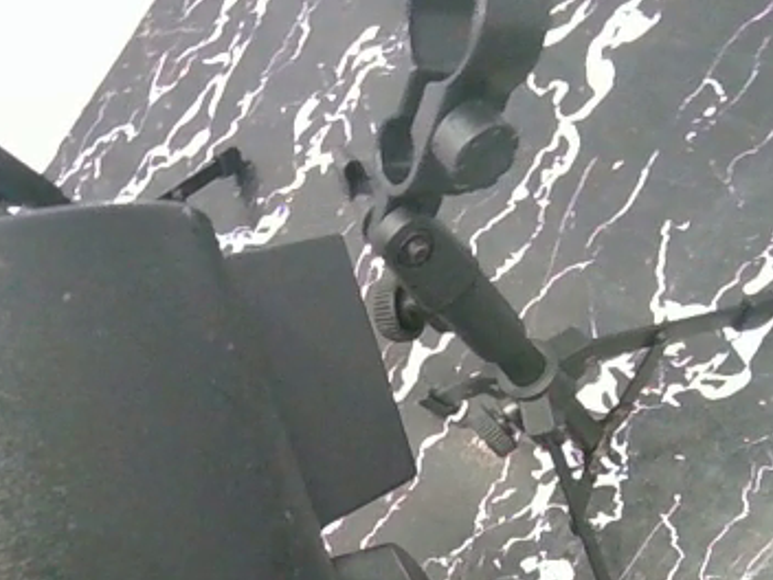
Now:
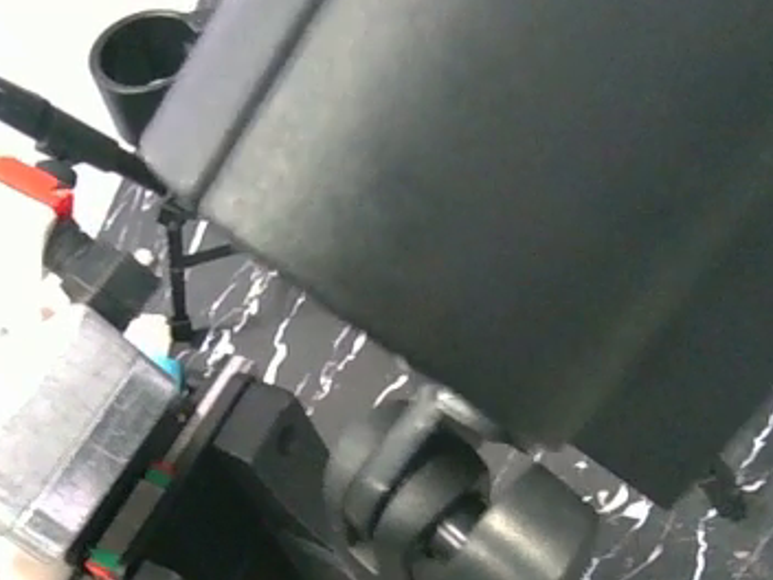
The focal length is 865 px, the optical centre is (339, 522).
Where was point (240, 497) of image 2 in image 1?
out of view
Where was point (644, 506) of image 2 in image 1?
out of view
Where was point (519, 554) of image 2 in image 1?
out of view
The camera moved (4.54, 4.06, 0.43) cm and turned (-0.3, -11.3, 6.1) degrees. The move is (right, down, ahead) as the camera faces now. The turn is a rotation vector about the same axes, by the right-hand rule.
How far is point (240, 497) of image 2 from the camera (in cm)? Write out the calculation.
In image 1: out of view, so can't triangulate
Depth by eye ~ 21.4 cm
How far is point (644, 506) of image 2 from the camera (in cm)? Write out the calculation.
In image 1: out of view, so can't triangulate
Depth by eye ~ 35.2 cm
